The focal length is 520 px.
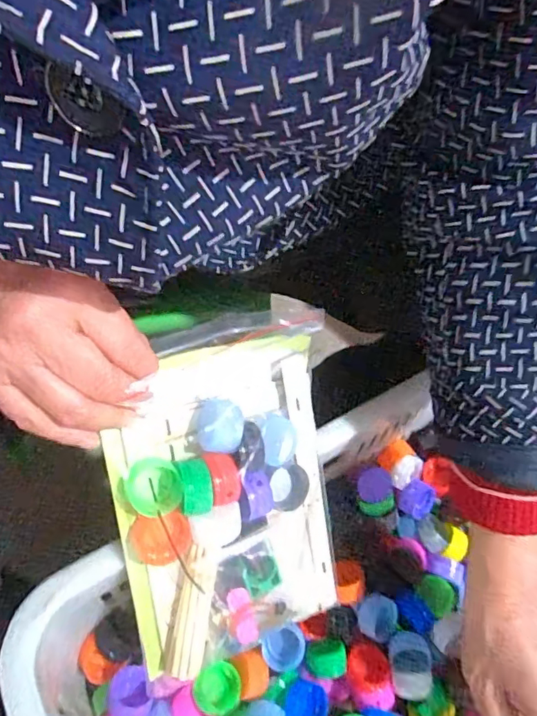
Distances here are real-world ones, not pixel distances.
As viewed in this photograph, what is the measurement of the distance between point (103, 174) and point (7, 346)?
10.1cm

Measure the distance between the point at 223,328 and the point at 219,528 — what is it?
124 mm

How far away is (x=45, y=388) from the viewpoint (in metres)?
0.246

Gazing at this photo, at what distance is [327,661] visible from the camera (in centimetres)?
41.2

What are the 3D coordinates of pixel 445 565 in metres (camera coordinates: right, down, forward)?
(0.151, 0.178, 0.448)

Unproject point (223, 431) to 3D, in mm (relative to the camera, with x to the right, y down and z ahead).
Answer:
(-26, 43, 303)

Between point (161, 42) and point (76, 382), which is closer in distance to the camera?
point (161, 42)

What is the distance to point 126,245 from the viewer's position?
0.639 feet

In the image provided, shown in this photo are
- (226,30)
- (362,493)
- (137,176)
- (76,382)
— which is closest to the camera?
(226,30)

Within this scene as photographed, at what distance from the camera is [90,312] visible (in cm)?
24.6

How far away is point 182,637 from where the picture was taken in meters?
0.333

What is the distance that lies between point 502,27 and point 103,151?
174mm

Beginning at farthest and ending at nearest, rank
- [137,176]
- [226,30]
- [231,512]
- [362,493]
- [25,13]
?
[362,493]
[231,512]
[137,176]
[226,30]
[25,13]

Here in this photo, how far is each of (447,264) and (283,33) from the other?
0.620 ft

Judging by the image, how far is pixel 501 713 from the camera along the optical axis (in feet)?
1.120

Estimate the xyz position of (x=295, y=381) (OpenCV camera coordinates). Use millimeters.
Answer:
(18, 16, 347)

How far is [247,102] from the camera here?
170 mm

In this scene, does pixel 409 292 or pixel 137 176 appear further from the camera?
pixel 409 292

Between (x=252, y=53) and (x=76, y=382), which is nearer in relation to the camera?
(x=252, y=53)

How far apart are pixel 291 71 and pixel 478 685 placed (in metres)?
0.375

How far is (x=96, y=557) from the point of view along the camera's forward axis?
321mm

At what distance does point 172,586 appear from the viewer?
338 mm

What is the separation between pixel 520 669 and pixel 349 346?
0.246 m
